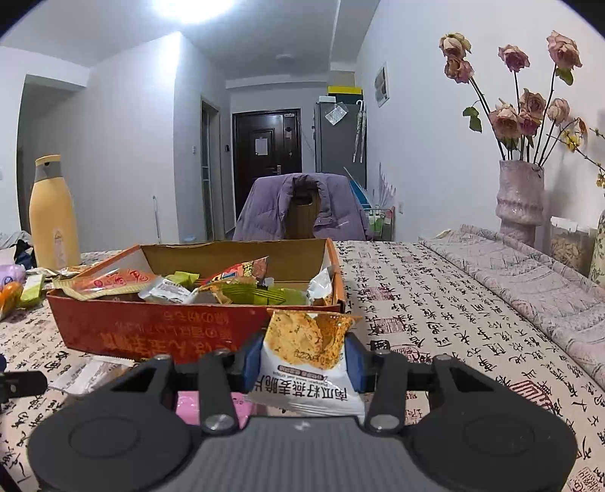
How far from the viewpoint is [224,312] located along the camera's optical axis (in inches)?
8.17

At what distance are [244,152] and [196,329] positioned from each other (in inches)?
189.83

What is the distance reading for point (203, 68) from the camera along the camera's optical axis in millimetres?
2797

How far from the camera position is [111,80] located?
2044mm

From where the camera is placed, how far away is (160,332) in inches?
8.63

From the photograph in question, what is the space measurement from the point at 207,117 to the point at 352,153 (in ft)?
7.146

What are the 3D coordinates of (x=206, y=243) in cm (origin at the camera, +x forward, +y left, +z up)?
(42.4, 15.3, 4.7)

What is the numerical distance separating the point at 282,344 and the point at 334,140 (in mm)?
3081

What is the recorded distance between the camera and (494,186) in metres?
0.761

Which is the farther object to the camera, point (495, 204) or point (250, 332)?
point (495, 204)

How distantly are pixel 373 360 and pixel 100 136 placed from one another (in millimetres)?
3521

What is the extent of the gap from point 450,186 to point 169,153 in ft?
8.274

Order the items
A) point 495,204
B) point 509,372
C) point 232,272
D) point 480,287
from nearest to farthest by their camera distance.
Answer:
1. point 509,372
2. point 232,272
3. point 480,287
4. point 495,204

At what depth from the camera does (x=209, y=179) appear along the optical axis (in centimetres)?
366.8

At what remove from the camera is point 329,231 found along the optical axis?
3.907 ft

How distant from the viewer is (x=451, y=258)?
52.0 centimetres

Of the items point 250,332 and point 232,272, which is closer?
point 250,332

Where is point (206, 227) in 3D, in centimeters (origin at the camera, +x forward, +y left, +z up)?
(355.6, 129.2, 60.9)

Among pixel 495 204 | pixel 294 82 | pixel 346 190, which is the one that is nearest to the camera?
pixel 495 204

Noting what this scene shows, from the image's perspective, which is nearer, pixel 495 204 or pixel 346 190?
pixel 495 204

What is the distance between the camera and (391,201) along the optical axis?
2.044m

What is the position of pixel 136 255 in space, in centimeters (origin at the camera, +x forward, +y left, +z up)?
(41.0, 27.8, 3.0)

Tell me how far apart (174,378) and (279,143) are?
489.0cm
